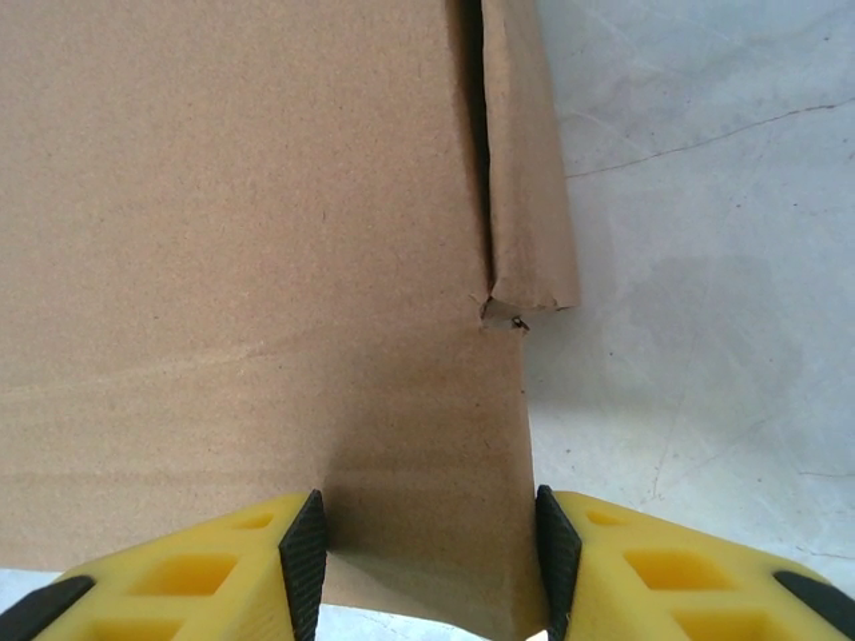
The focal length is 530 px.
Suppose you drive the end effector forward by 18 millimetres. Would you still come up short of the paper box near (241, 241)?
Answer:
yes
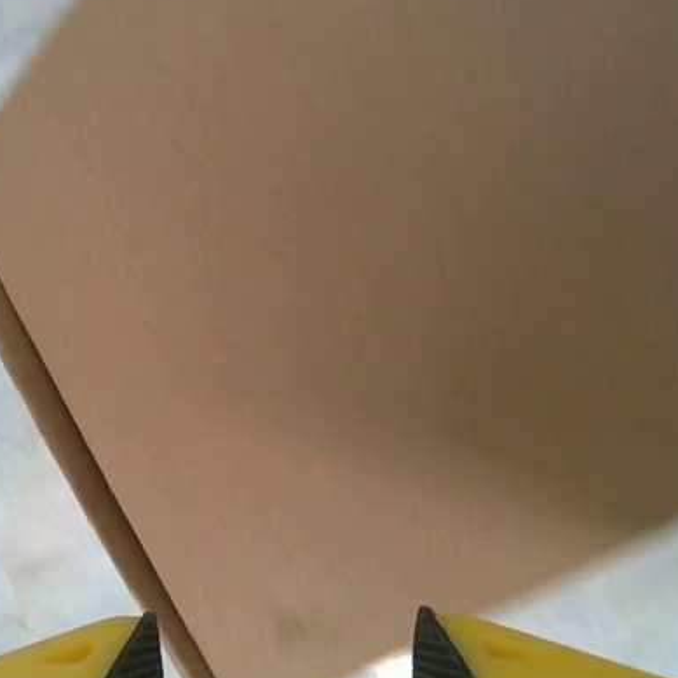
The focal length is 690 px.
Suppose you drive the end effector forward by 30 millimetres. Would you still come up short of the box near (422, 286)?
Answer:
yes
